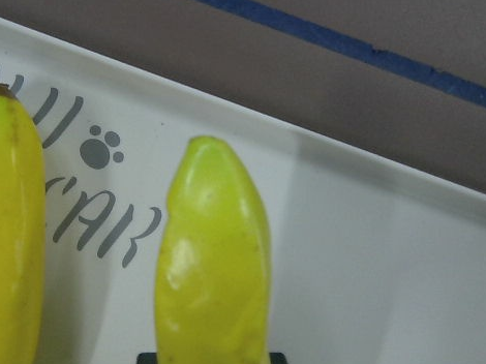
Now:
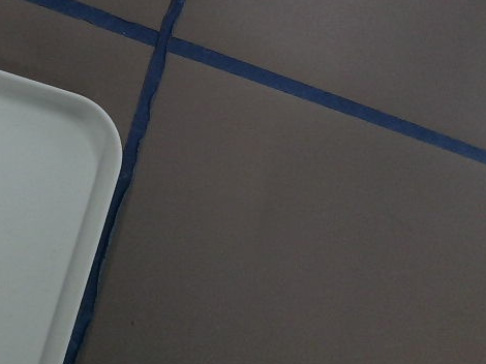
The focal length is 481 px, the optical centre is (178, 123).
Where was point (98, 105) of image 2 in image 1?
out of view
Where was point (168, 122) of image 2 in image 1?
out of view
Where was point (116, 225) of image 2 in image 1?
out of view
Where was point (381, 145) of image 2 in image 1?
out of view
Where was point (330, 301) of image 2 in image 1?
out of view
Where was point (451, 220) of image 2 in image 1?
out of view
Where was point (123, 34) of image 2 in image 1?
out of view
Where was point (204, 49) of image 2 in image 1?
out of view
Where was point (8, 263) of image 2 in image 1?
out of view
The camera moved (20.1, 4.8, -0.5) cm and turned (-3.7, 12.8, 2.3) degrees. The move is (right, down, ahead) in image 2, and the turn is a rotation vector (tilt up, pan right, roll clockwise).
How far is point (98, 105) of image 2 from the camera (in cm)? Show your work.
Match in image 1: out of view, so can't triangulate
Depth by eye: about 26.6 cm
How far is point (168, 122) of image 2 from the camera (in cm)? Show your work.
Match in image 1: out of view, so can't triangulate
Depth by eye: about 28.9 cm
